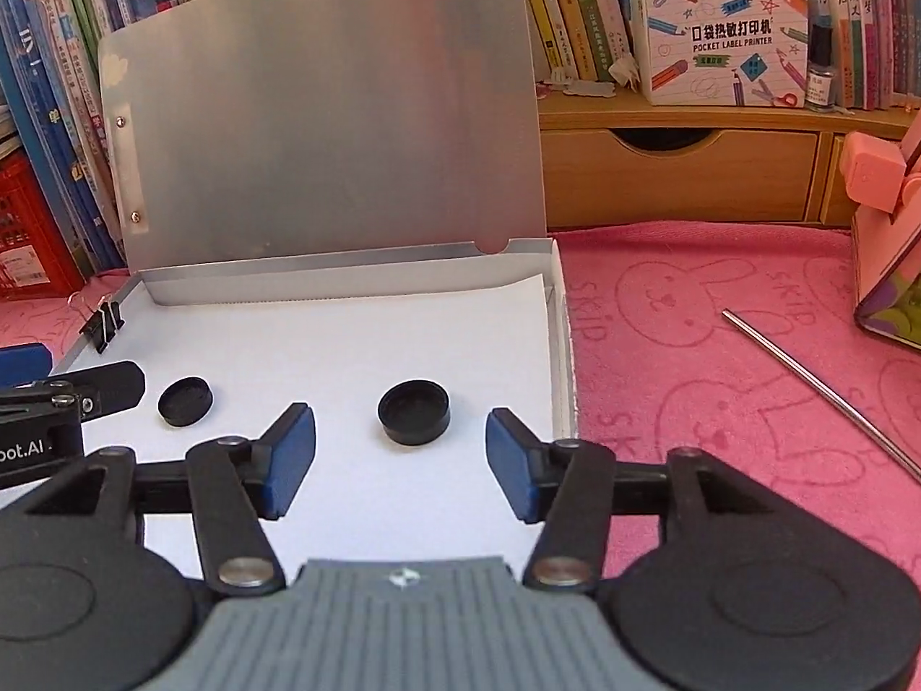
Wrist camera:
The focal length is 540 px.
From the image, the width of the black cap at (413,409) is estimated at 1.3 inches.
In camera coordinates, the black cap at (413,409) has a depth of 9.8 inches.
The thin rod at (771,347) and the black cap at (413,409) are 7.6 inches apart.
